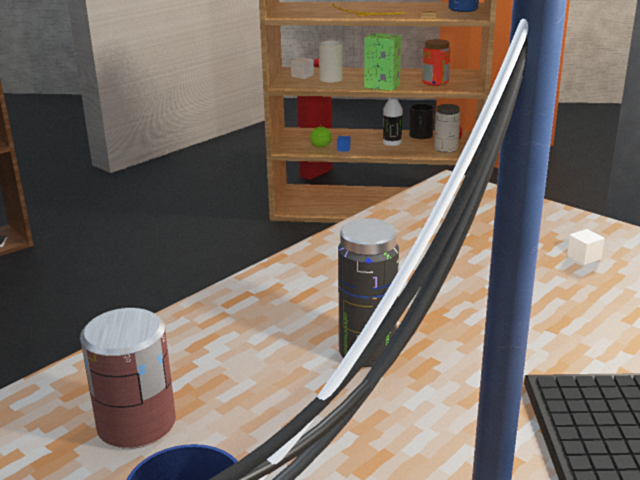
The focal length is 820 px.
What's the depth to the block near 585,246?
103.7 cm.

What's the depth to the jar near 364,277?
80.4 cm.

What's the depth to the can near 129,377?
71.3 cm.

What's the depth to the point at 319,403?
40.2 cm.

What's the depth to the point at 102,152?
305.9 cm.

What's the depth to the point at 108,401?
72.5 cm.

camera distance: the point at 418,224 less than the point at 122,178?
Yes.

